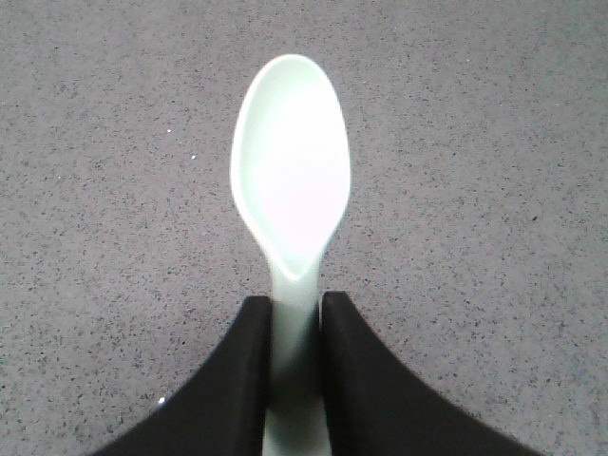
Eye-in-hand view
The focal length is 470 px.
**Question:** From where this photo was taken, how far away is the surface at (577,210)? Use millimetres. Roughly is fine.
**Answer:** 425 mm.

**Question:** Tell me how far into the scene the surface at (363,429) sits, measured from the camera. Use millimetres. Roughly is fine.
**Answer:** 68 mm.

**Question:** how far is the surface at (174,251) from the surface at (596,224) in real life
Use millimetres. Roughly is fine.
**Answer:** 368 mm.

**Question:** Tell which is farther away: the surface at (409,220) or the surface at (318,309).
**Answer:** The surface at (409,220).

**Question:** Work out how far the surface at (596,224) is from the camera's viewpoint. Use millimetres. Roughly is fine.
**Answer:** 418 mm.

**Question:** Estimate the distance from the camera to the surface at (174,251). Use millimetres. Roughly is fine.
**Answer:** 385 mm.

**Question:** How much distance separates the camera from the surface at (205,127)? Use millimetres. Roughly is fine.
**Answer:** 448 mm.

